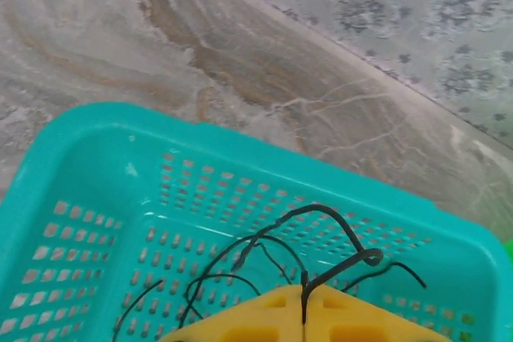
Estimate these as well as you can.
From the lens, the teal basket near 126,196 is about 223 mm away.
The arm's lateral step to align the jaws with the teal basket near 126,196 is 109 mm to the left.
